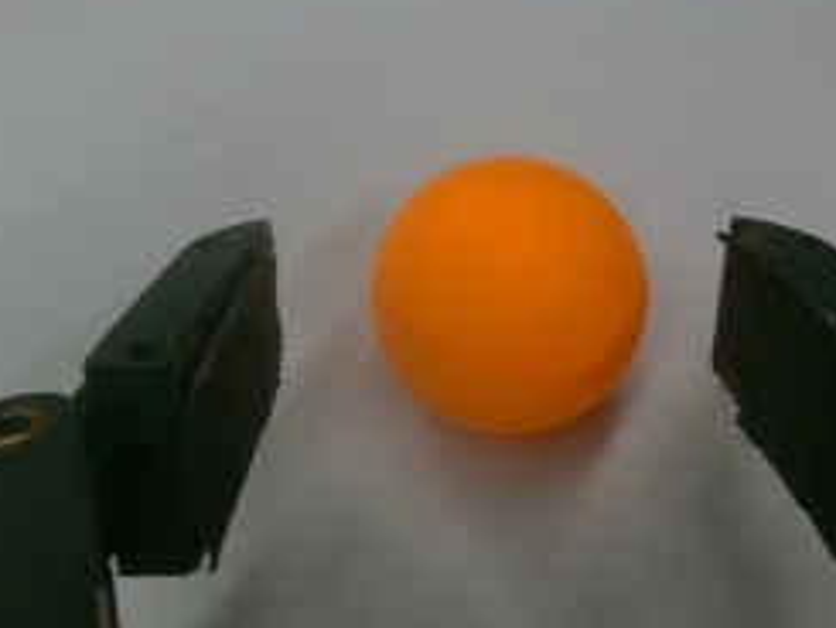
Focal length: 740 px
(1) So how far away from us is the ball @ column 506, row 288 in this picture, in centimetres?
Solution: 9.3 centimetres
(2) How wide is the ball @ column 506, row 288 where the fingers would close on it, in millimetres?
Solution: 37 millimetres
